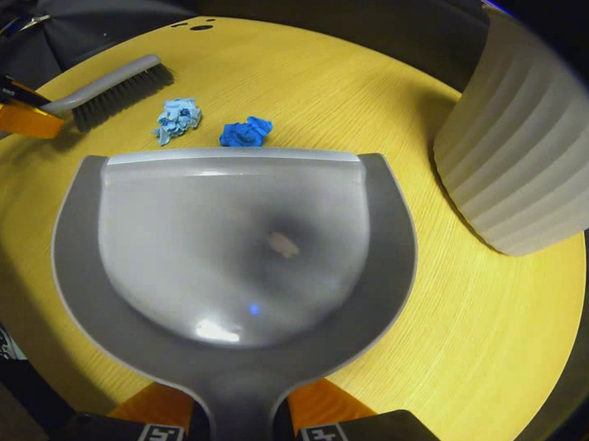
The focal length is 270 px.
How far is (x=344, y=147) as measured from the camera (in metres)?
0.254

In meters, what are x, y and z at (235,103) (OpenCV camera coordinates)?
(-0.059, -0.153, 0.269)

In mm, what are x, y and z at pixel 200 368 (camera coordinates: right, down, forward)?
(-43, 83, 105)

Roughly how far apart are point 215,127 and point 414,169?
20.8cm

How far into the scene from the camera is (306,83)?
30.7 centimetres

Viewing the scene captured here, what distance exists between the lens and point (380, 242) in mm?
167

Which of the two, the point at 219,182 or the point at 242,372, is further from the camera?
the point at 219,182

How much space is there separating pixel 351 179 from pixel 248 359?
0.150 metres

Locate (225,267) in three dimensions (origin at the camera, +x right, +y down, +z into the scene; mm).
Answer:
(-41, 32, 153)

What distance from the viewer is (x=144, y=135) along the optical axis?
9.12 inches

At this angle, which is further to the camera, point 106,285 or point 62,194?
point 62,194

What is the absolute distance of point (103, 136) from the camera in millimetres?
226

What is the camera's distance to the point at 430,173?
25.7 cm

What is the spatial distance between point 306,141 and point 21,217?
0.315 m

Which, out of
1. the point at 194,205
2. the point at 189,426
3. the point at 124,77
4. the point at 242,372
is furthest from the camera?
the point at 124,77

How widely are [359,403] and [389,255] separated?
9.9cm

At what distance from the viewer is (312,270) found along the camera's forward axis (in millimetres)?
164

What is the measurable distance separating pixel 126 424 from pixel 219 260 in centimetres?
11.7

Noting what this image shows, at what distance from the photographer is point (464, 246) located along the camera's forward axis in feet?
0.725

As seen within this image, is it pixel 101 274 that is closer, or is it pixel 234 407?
pixel 234 407

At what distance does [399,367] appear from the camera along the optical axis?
0.538 feet

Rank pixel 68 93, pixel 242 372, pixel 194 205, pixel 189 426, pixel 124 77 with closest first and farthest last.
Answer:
pixel 189 426, pixel 242 372, pixel 194 205, pixel 124 77, pixel 68 93

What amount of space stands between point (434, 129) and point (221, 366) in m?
0.371
